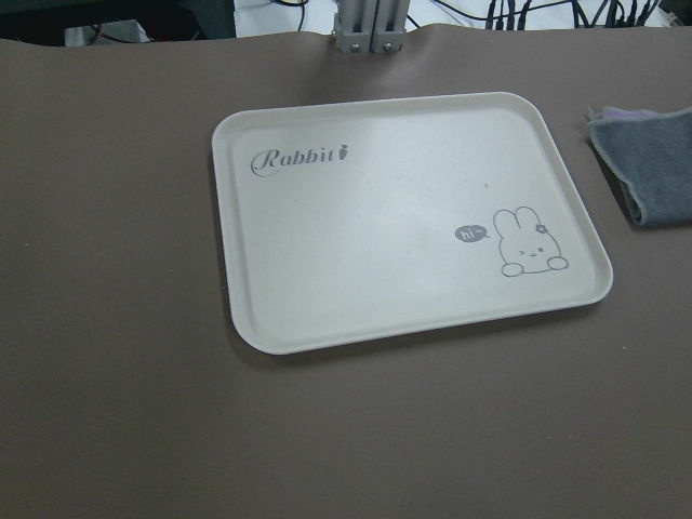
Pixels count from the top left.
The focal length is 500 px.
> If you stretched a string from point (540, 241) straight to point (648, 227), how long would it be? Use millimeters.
Approx. 108 mm
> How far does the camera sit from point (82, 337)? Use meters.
Approx. 0.355 m
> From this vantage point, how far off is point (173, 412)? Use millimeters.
Approx. 339 mm
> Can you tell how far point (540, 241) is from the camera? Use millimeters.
Approx. 428 mm
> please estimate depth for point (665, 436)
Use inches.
Approx. 14.4 in
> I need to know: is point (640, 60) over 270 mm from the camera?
Yes
